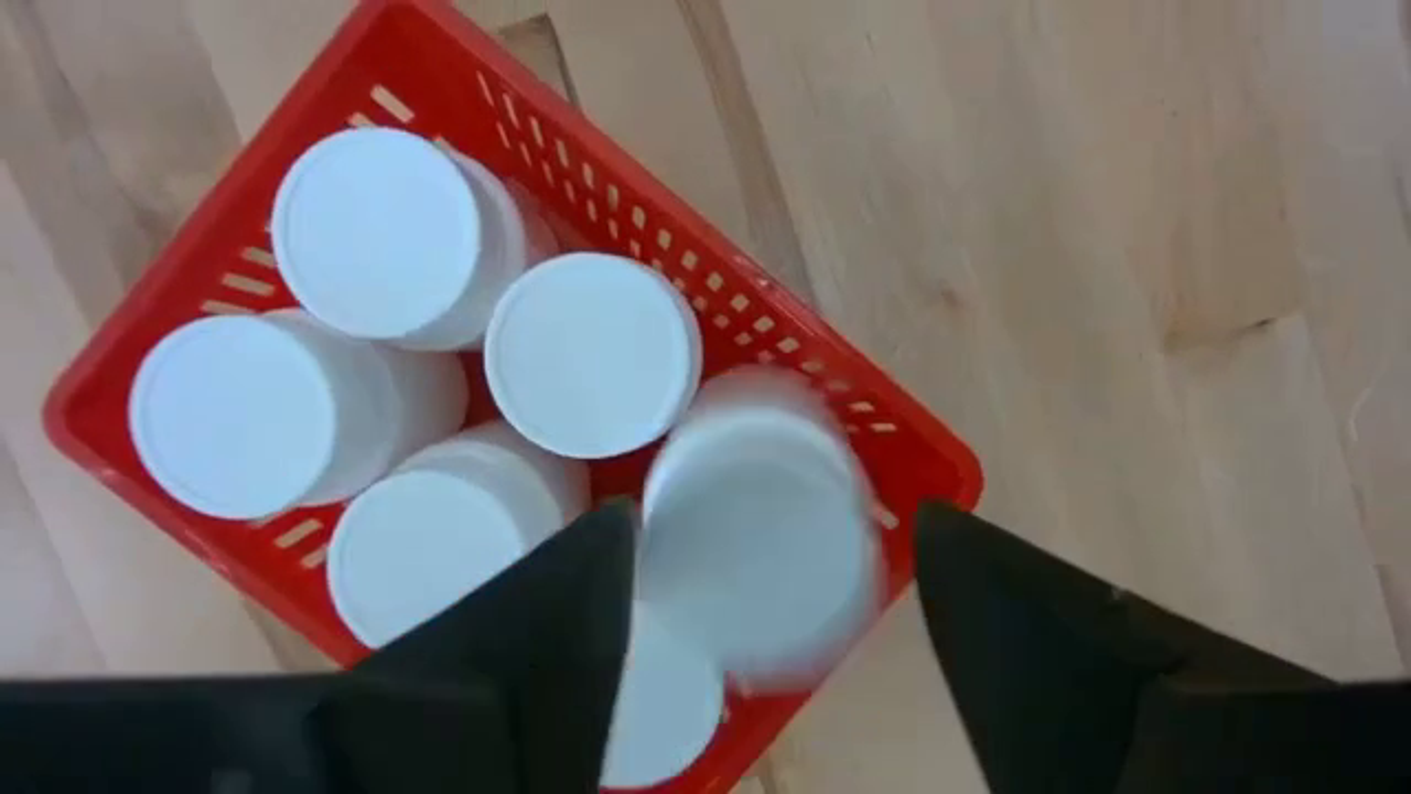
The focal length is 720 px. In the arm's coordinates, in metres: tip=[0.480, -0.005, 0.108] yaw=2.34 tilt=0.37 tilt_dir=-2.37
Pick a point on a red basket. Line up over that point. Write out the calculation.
Red basket: pixel (927, 451)
Spot straight below the gripper: (773, 518)
Gap right in the image ≈ 0.033 m
Gap up in the image ≈ 0.010 m
Image right, in the arm's axes = (cos(yaw), sin(yaw)) = (cos(2.34), sin(2.34)) = (-0.696, 0.718)
Image up, in the arm's axes = (-sin(yaw), cos(yaw)) = (-0.718, -0.696)
Move = gap right × image right + gap up × image up = 0.033 × (-0.696, 0.718) + 0.010 × (-0.718, -0.696) = (-0.030, 0.017) m
New position = tip + move = (0.480, -0.005) + (-0.030, 0.017) = (0.450, 0.012) m
Length of the move = √((-0.030)² + 0.017²) = 0.034 m
Already lined up (within 0.02 m)? 0.034 ≥ 0.02, so no
